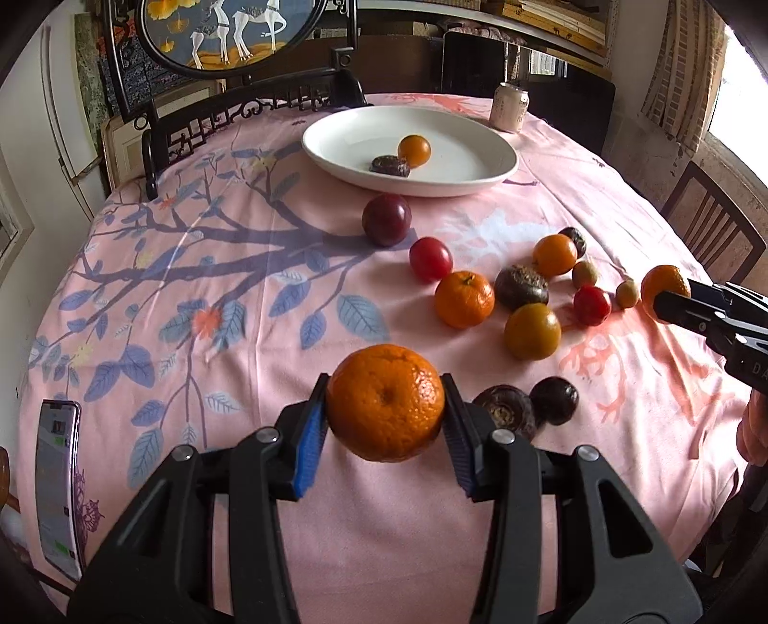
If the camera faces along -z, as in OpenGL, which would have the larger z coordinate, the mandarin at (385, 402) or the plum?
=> The mandarin.
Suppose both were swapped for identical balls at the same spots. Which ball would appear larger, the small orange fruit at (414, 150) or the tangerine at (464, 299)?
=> The tangerine.
